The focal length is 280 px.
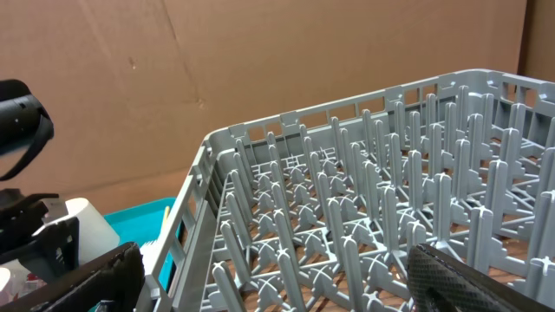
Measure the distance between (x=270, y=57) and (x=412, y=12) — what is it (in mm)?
276

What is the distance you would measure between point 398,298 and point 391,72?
0.444 m

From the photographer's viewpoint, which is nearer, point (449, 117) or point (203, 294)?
point (203, 294)

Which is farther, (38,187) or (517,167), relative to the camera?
(38,187)

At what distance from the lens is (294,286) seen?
0.246 m

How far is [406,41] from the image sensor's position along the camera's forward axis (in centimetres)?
53.8

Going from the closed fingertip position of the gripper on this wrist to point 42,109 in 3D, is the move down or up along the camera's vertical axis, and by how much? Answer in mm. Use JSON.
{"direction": "up", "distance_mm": 82}

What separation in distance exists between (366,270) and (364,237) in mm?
47

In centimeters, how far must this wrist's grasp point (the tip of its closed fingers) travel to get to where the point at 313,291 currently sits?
20.5

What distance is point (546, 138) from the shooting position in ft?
1.232

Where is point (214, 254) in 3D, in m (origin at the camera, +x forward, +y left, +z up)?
(0.347, 0.075, -0.123)

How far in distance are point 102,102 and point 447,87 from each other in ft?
2.182

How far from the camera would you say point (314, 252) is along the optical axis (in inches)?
12.87

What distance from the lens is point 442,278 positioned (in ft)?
0.249

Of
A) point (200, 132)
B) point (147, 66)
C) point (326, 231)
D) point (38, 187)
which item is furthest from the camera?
point (38, 187)

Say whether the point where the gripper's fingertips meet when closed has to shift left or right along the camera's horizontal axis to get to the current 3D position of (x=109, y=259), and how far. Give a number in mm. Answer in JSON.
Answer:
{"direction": "left", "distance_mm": 46}

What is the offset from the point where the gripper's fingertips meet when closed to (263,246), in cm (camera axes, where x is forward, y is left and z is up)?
(21.6, 1.3, -6.7)

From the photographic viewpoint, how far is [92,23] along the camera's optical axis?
0.516 m

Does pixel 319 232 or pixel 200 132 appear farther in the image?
pixel 200 132

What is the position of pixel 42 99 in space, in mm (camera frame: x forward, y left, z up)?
(577, 481, 115)

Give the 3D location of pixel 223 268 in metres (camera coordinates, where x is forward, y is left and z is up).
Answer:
(0.221, 0.041, -0.089)

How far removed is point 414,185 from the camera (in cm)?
33.3

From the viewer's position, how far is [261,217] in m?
0.367

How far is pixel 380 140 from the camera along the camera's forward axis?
0.447 meters

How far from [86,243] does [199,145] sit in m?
0.297

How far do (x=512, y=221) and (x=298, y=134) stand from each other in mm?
321

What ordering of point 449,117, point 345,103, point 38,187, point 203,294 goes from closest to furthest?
point 203,294 < point 449,117 < point 345,103 < point 38,187
